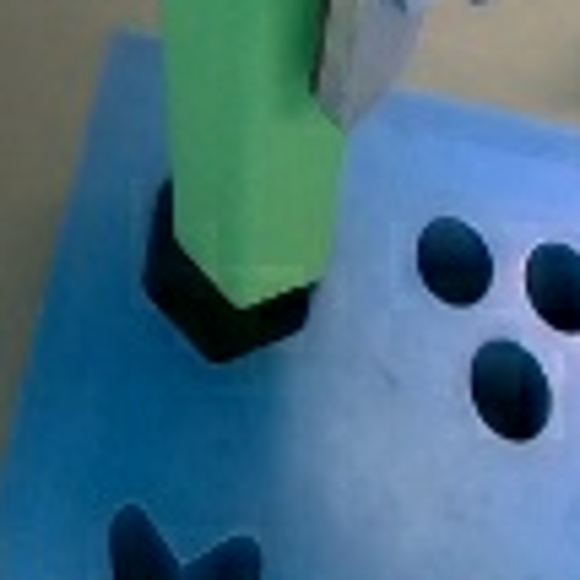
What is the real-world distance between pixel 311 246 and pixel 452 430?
0.043m

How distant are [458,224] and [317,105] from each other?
7.1cm

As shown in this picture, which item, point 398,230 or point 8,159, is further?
point 8,159

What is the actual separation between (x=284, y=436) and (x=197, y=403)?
0.065 feet

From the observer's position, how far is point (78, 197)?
208 millimetres

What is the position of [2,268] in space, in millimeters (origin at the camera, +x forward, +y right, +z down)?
(251, -87, -5)

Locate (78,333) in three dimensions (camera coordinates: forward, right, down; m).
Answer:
(0.195, -0.049, 0.008)

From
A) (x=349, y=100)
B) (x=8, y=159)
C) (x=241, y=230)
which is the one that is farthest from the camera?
(x=8, y=159)

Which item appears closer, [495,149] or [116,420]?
[116,420]

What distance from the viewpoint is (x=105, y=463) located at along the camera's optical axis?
0.185m

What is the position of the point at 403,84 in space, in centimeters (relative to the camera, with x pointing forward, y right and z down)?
(29.4, 3.9, -5.3)

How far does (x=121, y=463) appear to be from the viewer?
0.186m

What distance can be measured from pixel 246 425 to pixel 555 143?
0.102m

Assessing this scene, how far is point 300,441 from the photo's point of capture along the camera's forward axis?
19.2 cm

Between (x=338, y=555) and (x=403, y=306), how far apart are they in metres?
0.048

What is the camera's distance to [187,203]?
189mm

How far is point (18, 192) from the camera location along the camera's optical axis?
0.856ft

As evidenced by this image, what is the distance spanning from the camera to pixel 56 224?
25.8 cm

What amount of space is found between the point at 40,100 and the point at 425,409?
151 millimetres

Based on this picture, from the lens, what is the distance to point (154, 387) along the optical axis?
0.192m

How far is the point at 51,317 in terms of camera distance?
196 mm

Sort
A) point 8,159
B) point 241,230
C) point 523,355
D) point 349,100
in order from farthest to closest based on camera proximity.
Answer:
point 8,159
point 523,355
point 241,230
point 349,100

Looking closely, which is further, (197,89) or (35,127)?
(35,127)
